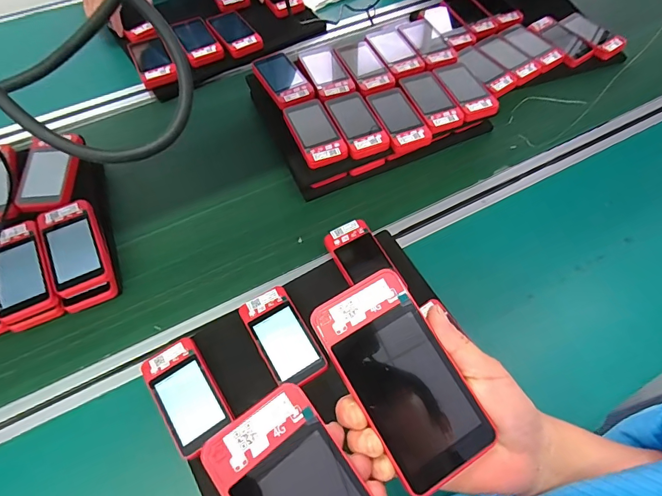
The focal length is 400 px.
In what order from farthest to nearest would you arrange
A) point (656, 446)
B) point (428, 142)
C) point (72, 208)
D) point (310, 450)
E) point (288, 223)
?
point (288, 223)
point (428, 142)
point (72, 208)
point (656, 446)
point (310, 450)

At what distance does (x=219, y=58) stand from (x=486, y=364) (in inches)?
26.81

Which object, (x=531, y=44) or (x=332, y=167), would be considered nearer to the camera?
(x=332, y=167)

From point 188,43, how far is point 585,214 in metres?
1.01

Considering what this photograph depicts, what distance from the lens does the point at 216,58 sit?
707mm

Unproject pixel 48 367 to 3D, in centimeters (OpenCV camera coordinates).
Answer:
(-35.6, 15.0, 52.4)

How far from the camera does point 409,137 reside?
0.58 m

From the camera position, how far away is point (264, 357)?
1.577ft

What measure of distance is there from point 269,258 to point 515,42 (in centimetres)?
60.0

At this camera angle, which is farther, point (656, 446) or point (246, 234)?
point (246, 234)

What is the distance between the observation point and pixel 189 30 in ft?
2.81

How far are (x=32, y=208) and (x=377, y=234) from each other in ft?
1.51

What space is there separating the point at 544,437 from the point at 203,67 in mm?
728

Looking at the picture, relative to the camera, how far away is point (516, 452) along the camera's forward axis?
0.776 ft

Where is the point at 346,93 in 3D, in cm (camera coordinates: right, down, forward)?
(2.5, -24.1, 62.4)

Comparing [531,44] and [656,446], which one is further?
[531,44]

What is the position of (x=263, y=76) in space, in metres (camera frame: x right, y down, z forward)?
(-0.108, -0.275, 0.643)

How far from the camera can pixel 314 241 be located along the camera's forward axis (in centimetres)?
57.3

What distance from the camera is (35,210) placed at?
1.770ft

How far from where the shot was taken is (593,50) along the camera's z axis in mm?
720

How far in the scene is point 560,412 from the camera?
120.4 cm

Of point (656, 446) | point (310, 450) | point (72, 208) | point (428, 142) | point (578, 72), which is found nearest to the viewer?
point (310, 450)

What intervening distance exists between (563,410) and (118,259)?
4.150 ft
